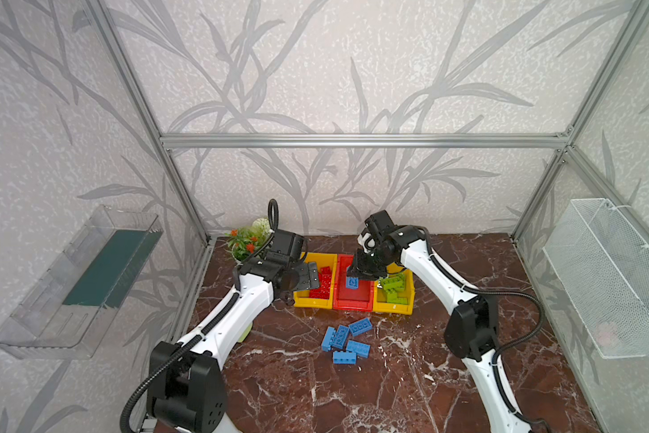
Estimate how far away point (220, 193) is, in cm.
112.7
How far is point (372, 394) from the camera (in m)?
0.86
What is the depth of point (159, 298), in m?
1.00
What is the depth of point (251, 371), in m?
0.90
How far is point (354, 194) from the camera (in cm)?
113.8
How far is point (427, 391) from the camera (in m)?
0.87
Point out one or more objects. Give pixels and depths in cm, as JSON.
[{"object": "blue lego brick", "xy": [359, 327], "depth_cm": 96.6}, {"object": "blue lego brick", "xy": [330, 330], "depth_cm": 95.2}, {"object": "green lego brick", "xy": [394, 297], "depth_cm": 102.8}, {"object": "blue lego brick tilted", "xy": [338, 339], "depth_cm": 94.4}, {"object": "blue lego brick", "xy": [362, 349], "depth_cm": 93.2}, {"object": "blue lego brick", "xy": [344, 357], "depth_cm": 90.6}]
